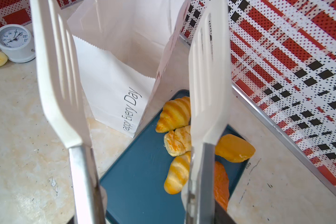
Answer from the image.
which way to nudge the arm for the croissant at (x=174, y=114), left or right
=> Right
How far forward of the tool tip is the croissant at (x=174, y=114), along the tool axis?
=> Approximately 299mm
